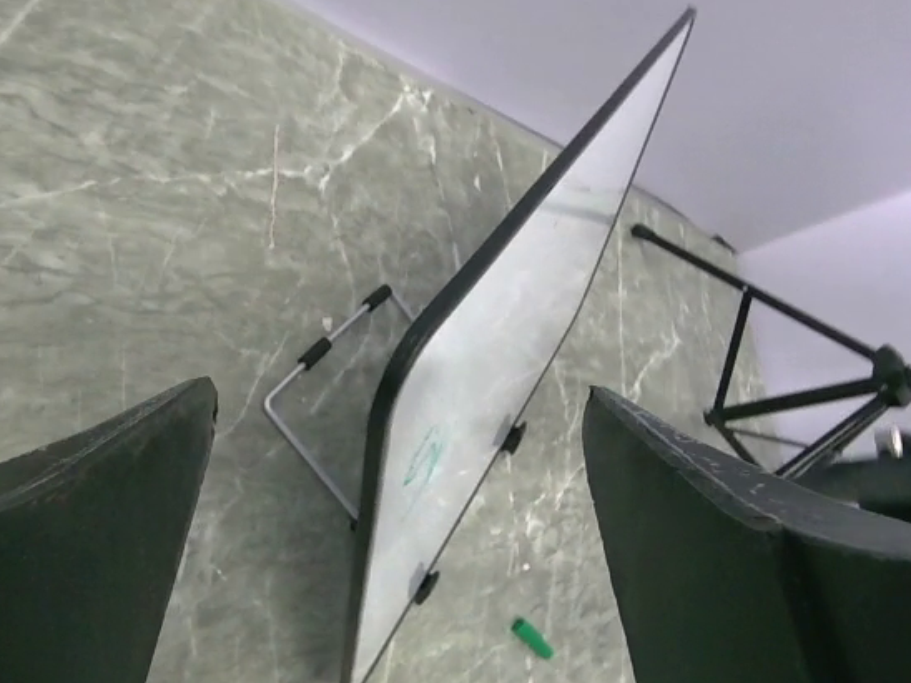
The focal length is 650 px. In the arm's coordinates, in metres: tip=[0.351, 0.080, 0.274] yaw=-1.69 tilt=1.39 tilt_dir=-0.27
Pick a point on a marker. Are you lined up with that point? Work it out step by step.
Marker: at (526, 632)
Going straight down, the gripper lands at: (88, 527)
Offset right in the image ≈ 0.331 m
Offset up in the image ≈ -0.043 m
Image right, in the arm's axes = (cos(yaw), sin(yaw)) = (cos(-1.69), sin(-1.69)) = (-0.119, -0.993)
Image up, in the arm's axes = (-sin(yaw), cos(yaw)) = (0.993, -0.119)
Move = offset right * image right + offset up * image up = 0.331 * (-0.119, -0.993) + (-0.043) * (0.993, -0.119) = (-0.082, -0.324) m
Goal = tip + move = (0.351, 0.080) + (-0.082, -0.324) = (0.269, -0.244) m
Distance to move = sqrt((-0.082)^2 + (-0.324)^2) = 0.334 m
Lined up (within 0.02 m)? 0.334 >= 0.02, so no
